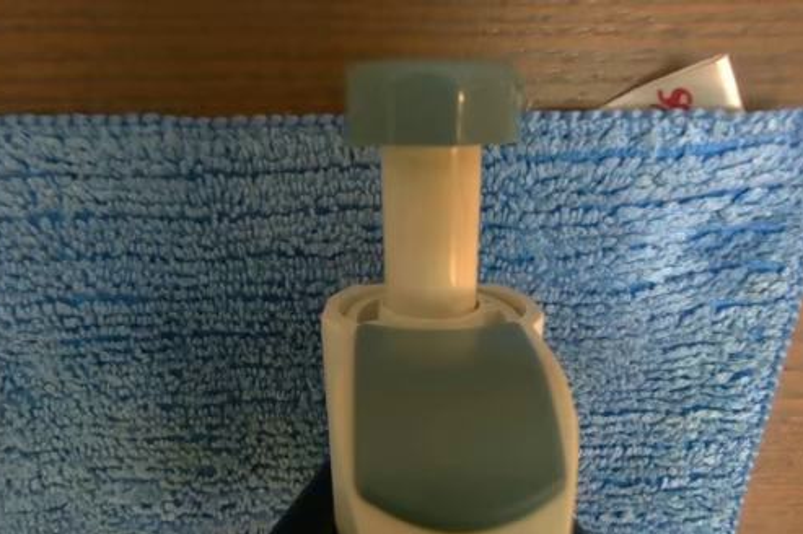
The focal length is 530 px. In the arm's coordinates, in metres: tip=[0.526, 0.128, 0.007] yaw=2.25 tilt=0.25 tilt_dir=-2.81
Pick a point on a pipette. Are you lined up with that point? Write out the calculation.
Pipette: at (451, 427)
Where the gripper would land: (410, 459)
Gap right in the picture ≈ 0.004 m
Gap up in the picture ≈ 0.029 m
Picture right, in the arm's axes = (cos(yaw), sin(yaw)) = (cos(2.25), sin(2.25)) = (-0.628, 0.778)
Picture up, in the arm's axes = (-sin(yaw), cos(yaw)) = (-0.778, -0.628)
Move = gap right × picture right + gap up × picture up = 0.004 × (-0.628, 0.778) + 0.029 × (-0.778, -0.628) = (-0.025, -0.015) m
Goal = tip + move = (0.526, 0.128) + (-0.025, -0.015) = (0.501, 0.113) m
Distance to move = √((-0.025)² + (-0.015)²) = 0.029 m
Lined up (within 0.02 m)? 0.029 ≥ 0.02, so no
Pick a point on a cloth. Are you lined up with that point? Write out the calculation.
Cloth: at (113, 326)
Where the gripper would land: (410, 459)
Gap right in the picture ≈ -0.055 m
Gap up in the picture ≈ 0.029 m
Picture right, in the arm's axes = (cos(yaw), sin(yaw)) = (cos(2.25), sin(2.25)) = (-0.628, 0.778)
Picture up, in the arm's axes = (-sin(yaw), cos(yaw)) = (-0.778, -0.628)
Move = gap right × picture right + gap up × picture up = -0.055 × (-0.628, 0.778) + 0.029 × (-0.778, -0.628) = (0.012, -0.061) m
Goal = tip + move = (0.526, 0.128) + (0.012, -0.061) = (0.538, 0.067) m
Distance to move = √(0.012² + (-0.061)²) = 0.062 m
Lined up (within 0.02 m)? 0.062 ≥ 0.02, so no
